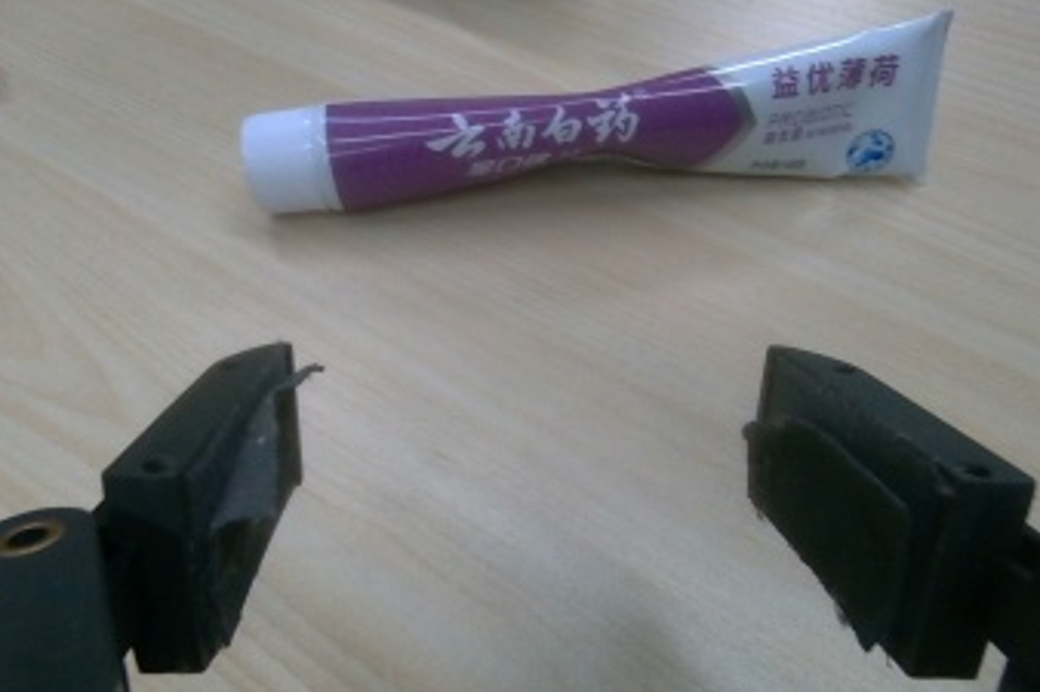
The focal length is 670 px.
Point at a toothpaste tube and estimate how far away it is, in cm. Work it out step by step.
Pixel: (820, 109)
Edges: (258, 194), (933, 94)
Apparent size = √((933 - 258)² + (194 - 94)²) = 682 px
Actual size ≈ 18.5 cm
Distance = focal length × actual size / apparent size = 670 × 18.5 / 682 = 18.2 cm
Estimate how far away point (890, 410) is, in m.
0.07
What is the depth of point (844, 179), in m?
0.20
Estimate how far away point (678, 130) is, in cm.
17.2
